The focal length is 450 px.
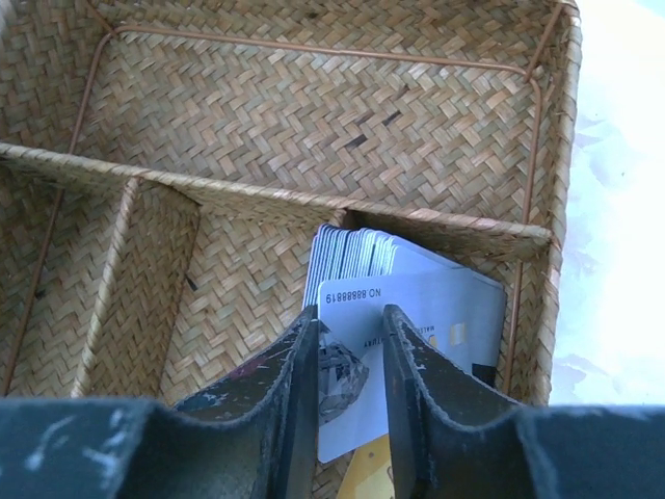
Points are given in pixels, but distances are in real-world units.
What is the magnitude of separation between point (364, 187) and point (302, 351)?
142mm

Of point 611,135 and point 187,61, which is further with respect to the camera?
point 187,61

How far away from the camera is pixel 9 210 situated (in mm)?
239

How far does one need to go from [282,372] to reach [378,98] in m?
0.186

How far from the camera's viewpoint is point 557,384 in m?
0.202

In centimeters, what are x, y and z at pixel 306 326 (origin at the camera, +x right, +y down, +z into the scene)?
(-0.7, 2.0, 12.0)

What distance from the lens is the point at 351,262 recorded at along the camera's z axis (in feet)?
0.531

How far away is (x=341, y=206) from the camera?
0.570ft

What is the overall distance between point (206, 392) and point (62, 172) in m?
0.182

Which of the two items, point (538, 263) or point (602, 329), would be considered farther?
point (602, 329)

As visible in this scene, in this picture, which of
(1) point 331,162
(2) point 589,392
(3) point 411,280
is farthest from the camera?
(1) point 331,162

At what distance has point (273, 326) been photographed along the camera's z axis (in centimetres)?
22.5

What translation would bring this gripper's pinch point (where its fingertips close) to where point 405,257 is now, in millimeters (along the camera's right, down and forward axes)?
(20, -19, 17)

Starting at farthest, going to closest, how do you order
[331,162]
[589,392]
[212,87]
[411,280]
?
[212,87], [331,162], [589,392], [411,280]

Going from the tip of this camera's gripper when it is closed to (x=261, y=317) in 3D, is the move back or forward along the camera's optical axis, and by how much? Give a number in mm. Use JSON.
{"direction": "forward", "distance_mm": 79}

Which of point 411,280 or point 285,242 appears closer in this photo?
point 411,280

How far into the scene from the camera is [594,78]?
0.737 feet

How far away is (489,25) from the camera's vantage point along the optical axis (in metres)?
0.215

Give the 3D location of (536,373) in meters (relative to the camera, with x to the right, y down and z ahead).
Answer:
(0.073, 0.045, 0.156)

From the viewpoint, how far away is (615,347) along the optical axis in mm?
200

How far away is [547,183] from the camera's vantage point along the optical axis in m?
0.197

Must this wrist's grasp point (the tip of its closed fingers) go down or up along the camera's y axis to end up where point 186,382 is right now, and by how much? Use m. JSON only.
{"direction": "down", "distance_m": 0.045}

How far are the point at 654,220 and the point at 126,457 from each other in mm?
247

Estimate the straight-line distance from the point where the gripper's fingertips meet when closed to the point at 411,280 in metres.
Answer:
0.027

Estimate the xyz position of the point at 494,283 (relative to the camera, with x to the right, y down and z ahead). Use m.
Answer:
(0.074, 0.015, 0.201)

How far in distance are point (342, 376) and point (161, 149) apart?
18.0cm

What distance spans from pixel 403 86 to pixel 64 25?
0.187 m
